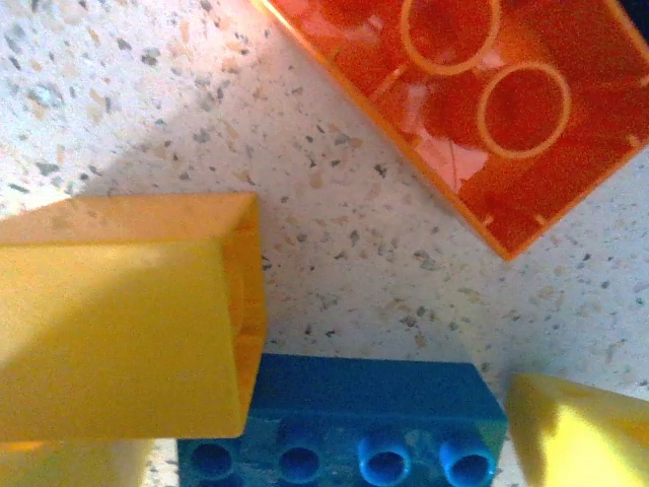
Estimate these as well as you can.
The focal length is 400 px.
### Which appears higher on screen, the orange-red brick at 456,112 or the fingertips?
In the photo, the orange-red brick at 456,112 appears higher than the fingertips.

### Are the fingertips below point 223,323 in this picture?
Yes.

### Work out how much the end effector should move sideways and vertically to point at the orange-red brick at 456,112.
Move 2.0cm right and 6.4cm up to align with the orange-red brick at 456,112.

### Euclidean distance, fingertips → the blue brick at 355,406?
Close to 1.4cm.

